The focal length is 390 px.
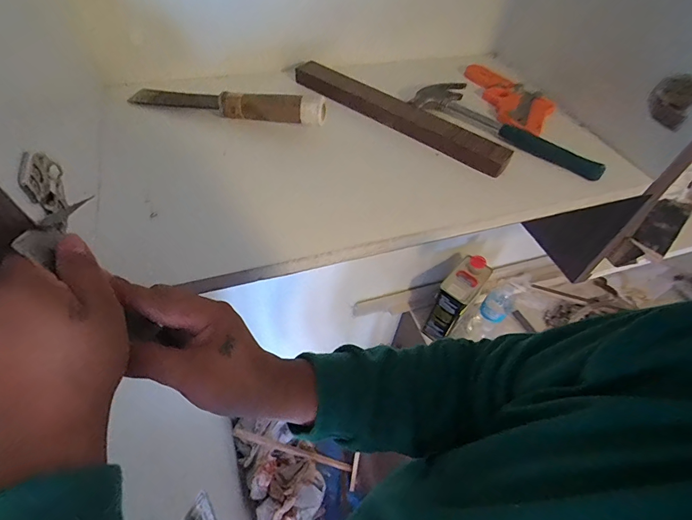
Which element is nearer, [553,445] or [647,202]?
[553,445]

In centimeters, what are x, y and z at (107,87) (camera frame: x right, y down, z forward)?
(-29.7, -21.4, 48.2)

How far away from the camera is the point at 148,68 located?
51.1 cm

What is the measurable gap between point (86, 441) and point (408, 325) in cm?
115.9

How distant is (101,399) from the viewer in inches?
8.68

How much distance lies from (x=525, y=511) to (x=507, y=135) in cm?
41.3

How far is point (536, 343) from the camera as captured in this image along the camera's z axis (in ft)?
1.016

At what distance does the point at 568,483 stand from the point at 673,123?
43.1 centimetres

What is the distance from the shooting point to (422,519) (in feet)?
0.879

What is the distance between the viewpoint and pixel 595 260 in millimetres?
626

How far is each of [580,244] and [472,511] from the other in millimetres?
513

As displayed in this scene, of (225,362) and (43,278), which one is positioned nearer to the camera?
(43,278)

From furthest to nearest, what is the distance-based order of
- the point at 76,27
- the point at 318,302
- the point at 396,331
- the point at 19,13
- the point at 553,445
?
the point at 396,331 → the point at 318,302 → the point at 76,27 → the point at 19,13 → the point at 553,445

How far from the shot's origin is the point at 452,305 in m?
1.044

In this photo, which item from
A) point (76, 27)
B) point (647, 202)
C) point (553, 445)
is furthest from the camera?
point (647, 202)

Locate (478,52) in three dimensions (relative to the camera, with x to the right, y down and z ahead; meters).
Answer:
(0.231, -0.361, 0.673)

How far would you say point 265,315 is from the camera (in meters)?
1.163

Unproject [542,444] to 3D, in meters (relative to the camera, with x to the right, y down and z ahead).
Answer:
(0.111, 0.105, 0.219)

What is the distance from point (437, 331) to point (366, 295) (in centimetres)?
23.8

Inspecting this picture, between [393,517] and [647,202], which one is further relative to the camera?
[647,202]

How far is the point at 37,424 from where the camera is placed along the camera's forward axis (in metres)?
0.188

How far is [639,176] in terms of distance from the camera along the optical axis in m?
0.457

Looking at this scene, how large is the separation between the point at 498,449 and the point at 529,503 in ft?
0.132
